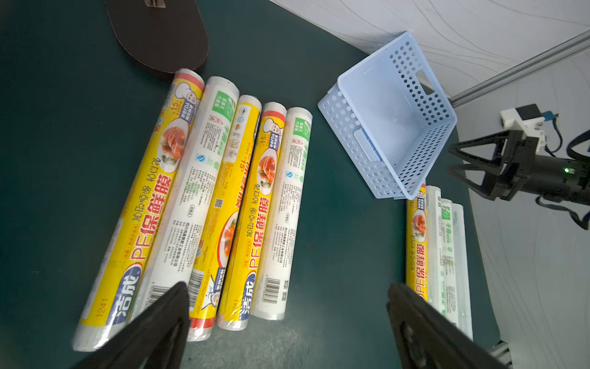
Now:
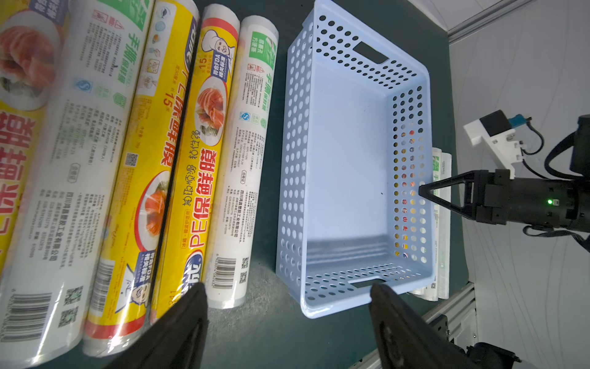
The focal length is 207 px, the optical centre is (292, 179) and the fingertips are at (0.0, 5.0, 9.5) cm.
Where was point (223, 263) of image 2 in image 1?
[271, 282]
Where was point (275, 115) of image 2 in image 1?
[309, 173]
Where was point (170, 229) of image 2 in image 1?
[236, 253]
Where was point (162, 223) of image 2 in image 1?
[230, 249]
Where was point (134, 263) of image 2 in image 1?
[215, 274]
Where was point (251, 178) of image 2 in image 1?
[292, 219]
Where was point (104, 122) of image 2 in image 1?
[208, 179]
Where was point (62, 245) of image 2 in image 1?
[180, 256]
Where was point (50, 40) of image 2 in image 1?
[184, 132]
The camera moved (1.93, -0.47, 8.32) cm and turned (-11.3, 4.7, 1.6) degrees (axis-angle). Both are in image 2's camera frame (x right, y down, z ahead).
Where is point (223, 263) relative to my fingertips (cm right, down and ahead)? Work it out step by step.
In image 1: (271, 282)
Lens distortion: small
With the camera's turn undone = (271, 282) rotated by (11.3, -4.7, -1.6) degrees = (258, 237)
Parallax in x = 258 - 223 = 35 px
Pixels from centre = 258 - 292 = -34 px
Depth = (focal length * move right - pixels from centre * move ahead) / parallax = (207 * 1.93 - (-34) * 8.32) / 35 = (399.51 - (-282.88)) / 35 = 682.39 / 35 = 19.5 cm
Right of the camera: about -6.5 cm
Down from the camera: about 7.4 cm
From the fingertips = (right, down, depth) - fingertips = (-6.5, 7.4, 19.5) - (0.0, 5.0, 9.5) = (-6.5, 2.4, 10.0) cm
Between the fingers? no
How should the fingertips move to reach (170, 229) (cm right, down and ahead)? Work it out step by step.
In image 1: (236, 253)
Lens distortion: small
With the camera's turn undone = (236, 253) rotated by (11.3, -4.7, -1.6) degrees = (222, 212)
Parallax in x = 222 - 170 = 52 px
Pixels from centre = 222 - 292 = -70 px
Depth = (focal length * move right - pixels from centre * move ahead) / parallax = (207 * 1.93 - (-70) * 8.32) / 52 = (399.51 - (-582.4)) / 52 = 981.91 / 52 = 18.9 cm
Right of the camera: about -11.2 cm
Down from the camera: about 4.2 cm
From the fingertips = (right, down, depth) - fingertips = (-11.2, 4.2, 18.9) - (0.0, 5.0, 9.5) = (-11.2, -0.8, 9.4) cm
Between the fingers? no
